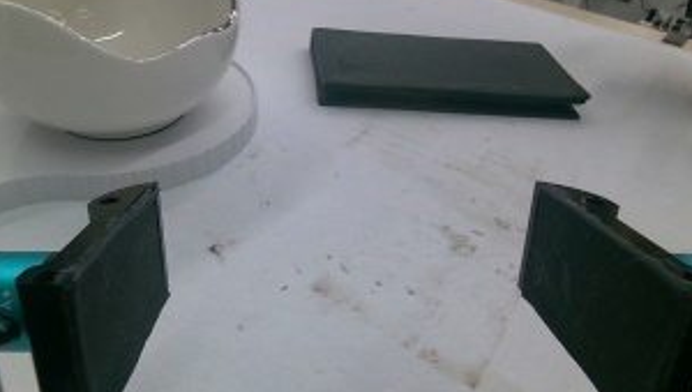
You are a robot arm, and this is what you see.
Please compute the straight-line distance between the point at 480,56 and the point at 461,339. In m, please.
0.262 metres
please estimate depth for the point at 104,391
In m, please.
0.073 metres
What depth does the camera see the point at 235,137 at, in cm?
27.9 centimetres
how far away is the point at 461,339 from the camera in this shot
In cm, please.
20.1 centimetres
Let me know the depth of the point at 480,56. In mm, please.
397 millimetres
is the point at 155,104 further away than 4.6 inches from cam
yes
